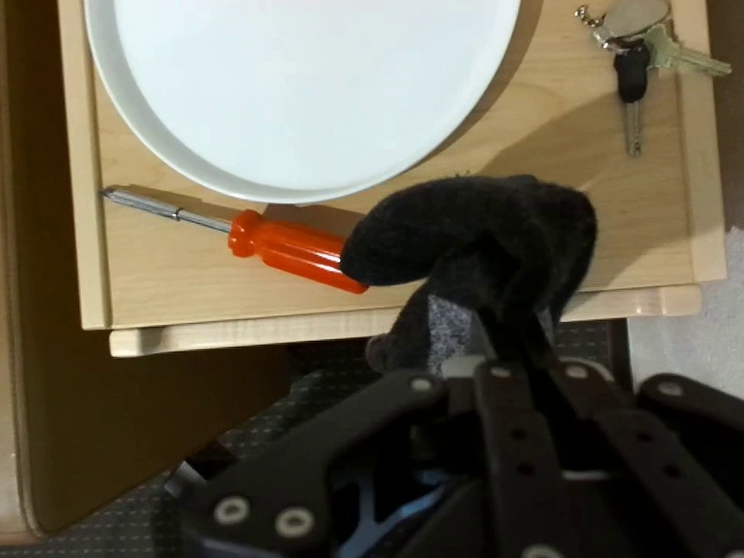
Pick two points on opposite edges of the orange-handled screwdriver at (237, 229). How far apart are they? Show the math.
Real span ~ 2.3 cm
Endpoints: (231, 250), (243, 212)
Span in the image = sqrt((243 - 231)**2 + (250 - 212)**2) = 40 px
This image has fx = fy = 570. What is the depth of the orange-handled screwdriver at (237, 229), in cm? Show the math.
Depth = focal length * real span / span in the image = 570 * 2.3 / 40 = 32.8 cm
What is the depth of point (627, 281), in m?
0.328
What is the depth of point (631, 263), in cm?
32.7
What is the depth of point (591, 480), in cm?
9.6
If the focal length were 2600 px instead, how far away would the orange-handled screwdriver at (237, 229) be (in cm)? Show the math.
Depth = focal length * real span / span in the image = 2600 * 2.3 / 40 = 149.5 cm
